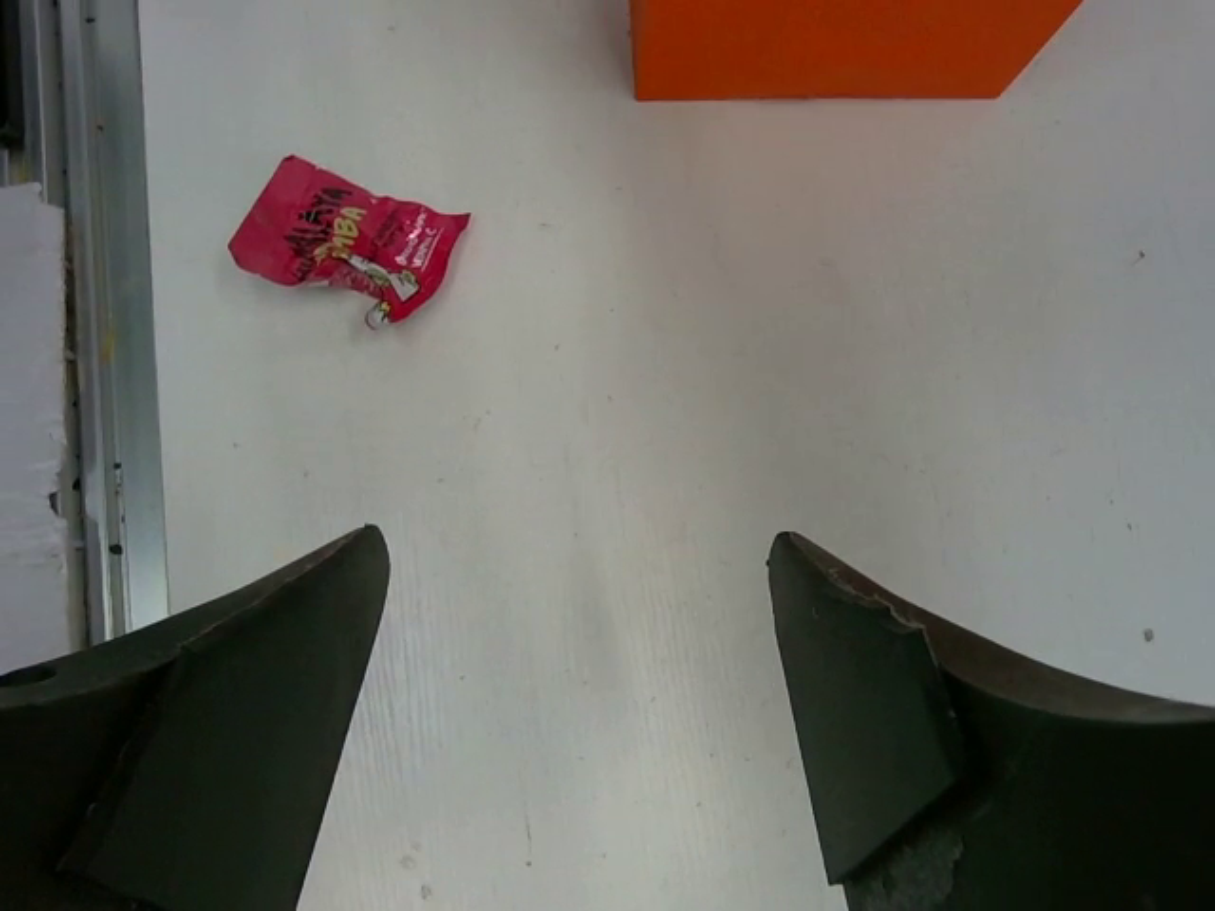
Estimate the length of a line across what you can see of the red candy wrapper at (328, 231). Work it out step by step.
Actual span ≈ 9.9 cm
Opposite edges: (257, 199), (441, 281)
Span in the image = √((441 - 257)² + (281 - 199)²) = 201 px
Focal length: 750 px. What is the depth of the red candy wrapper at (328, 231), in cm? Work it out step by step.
Depth = focal length · actual span / span in the image = 750 · 9.9 / 201 = 36.9 cm
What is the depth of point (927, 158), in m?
0.413
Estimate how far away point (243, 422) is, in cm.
36.7
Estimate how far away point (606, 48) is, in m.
0.412
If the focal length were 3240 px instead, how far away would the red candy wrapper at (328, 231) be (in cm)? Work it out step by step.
Depth = focal length · actual span / span in the image = 3240 · 9.9 / 201 = 159.6 cm
